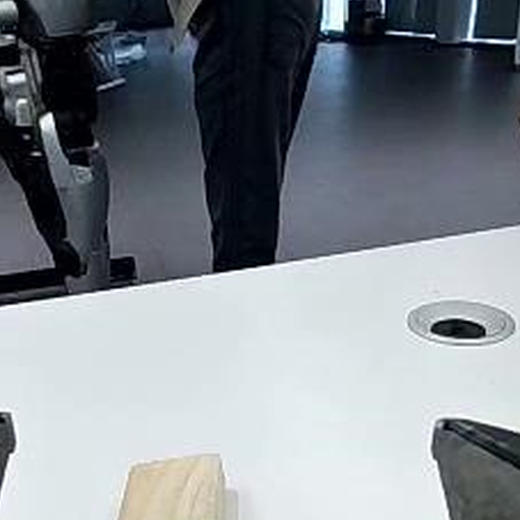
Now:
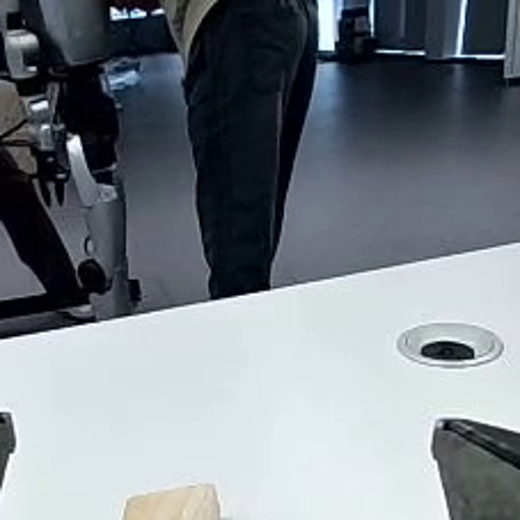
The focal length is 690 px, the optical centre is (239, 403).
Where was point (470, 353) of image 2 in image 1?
[481, 332]
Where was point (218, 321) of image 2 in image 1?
[221, 295]
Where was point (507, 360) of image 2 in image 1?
[518, 340]
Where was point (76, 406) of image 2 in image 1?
[79, 374]
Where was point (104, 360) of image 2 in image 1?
[107, 329]
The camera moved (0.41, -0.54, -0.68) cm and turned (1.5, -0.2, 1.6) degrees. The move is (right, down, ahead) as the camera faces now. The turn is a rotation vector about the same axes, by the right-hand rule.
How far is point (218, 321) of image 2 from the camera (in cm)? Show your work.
Same point in image 1: (221, 295)
Lens distortion: small
Corrected for the turn = (221, 295) rotated by (-1.5, 0.2, -1.6) degrees = (221, 314)
Disparity in y = 314 - 321 = -7 px, too small to triangulate
Depth ≈ 45.7 cm
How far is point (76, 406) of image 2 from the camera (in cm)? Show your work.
Same point in image 1: (79, 374)
Lens distortion: small
Corrected for the turn = (79, 374) rotated by (-1.5, 0.2, -1.6) degrees = (81, 397)
Disparity in y = 397 - 406 = -9 px, too small to triangulate
Depth ≈ 37.4 cm
